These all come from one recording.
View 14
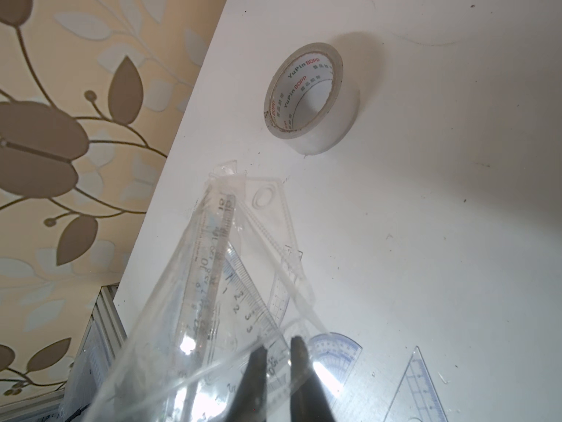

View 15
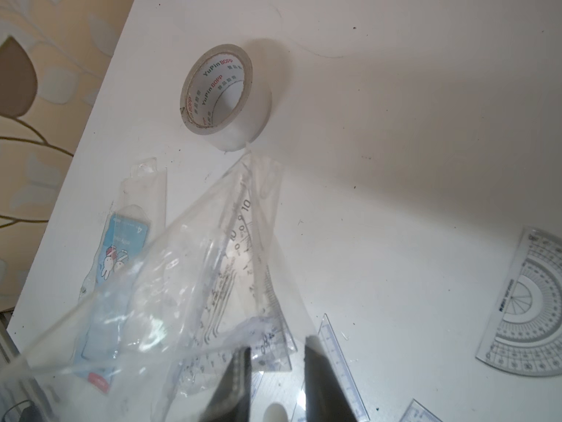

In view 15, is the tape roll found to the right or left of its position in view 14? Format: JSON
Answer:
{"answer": "left"}
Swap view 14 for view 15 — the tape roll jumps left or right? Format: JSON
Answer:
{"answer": "left"}
